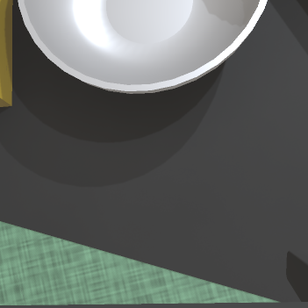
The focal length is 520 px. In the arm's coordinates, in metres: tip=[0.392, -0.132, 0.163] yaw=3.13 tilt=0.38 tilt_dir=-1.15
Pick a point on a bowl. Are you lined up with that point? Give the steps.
Bowl: pixel (142, 7)
Going straight down, the gripper lands at: (143, 255)
Error right in the image ≈ 0.003 m
Error up in the image ≈ 0.133 m
Image right, in the arm's axes = (cos(yaw), sin(yaw)) = (cos(3.13), sin(3.13)) = (-1.000, 0.012)
Image up, in the arm's axes = (-sin(yaw), cos(yaw)) = (-0.012, -1.000)
Move = error right × image right + error up × image up = 0.003 × (-1.000, 0.012) + 0.133 × (-0.012, -1.000) = (-0.005, -0.133) m
New position = tip + move = (0.392, -0.132) + (-0.005, -0.133) = (0.387, -0.265) m
Length of the move = √((-0.005)² + (-0.133)²) = 0.133 m
Lined up (within 0.02 m)? 0.133 ≥ 0.02, so no
